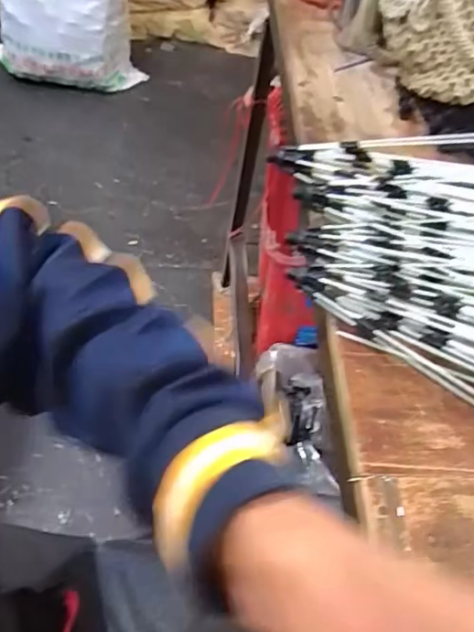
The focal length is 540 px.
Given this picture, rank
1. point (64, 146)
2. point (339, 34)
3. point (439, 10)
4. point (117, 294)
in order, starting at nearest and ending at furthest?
point (117, 294) → point (439, 10) → point (339, 34) → point (64, 146)

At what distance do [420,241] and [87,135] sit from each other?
1619 mm

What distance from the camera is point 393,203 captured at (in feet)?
1.743

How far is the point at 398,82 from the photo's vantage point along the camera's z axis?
754 mm

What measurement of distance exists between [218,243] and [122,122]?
1.964 feet

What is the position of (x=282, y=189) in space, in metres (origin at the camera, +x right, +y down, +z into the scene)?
(0.096, -0.253, 1.162)

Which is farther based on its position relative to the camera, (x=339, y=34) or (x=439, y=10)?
(x=339, y=34)

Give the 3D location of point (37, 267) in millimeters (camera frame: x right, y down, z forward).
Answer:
(-111, -25, 314)

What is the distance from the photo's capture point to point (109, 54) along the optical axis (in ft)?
6.360

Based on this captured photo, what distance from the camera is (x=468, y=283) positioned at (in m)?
0.491

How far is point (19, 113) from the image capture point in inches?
74.12

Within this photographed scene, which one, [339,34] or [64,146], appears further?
[64,146]

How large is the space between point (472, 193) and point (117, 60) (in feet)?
5.537

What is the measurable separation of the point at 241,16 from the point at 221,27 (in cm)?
9.1

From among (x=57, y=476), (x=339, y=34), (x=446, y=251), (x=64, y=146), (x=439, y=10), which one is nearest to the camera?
(x=446, y=251)

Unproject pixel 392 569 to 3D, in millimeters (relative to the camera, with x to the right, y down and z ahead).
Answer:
(52, 85, 169)

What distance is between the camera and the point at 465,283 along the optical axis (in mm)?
491

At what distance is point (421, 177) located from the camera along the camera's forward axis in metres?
0.569

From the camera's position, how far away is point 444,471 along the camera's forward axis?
414 millimetres

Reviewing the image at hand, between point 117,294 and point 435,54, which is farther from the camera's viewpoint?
point 435,54

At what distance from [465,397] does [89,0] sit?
65.27 inches

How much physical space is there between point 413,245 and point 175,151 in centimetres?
149.1

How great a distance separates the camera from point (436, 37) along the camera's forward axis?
71.9cm
